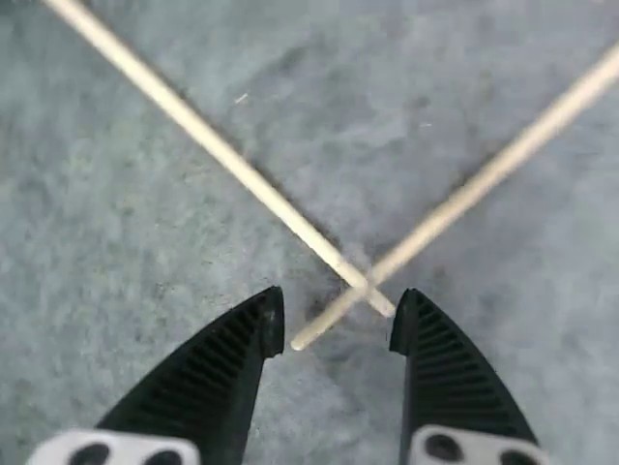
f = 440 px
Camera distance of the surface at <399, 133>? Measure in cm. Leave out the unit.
15.4
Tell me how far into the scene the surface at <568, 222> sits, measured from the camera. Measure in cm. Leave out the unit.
18.1
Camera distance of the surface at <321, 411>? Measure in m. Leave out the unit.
0.191
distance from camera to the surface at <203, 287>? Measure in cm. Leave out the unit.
16.0
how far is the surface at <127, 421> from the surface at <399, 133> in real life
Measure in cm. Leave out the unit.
12.0
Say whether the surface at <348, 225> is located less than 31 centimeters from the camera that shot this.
yes
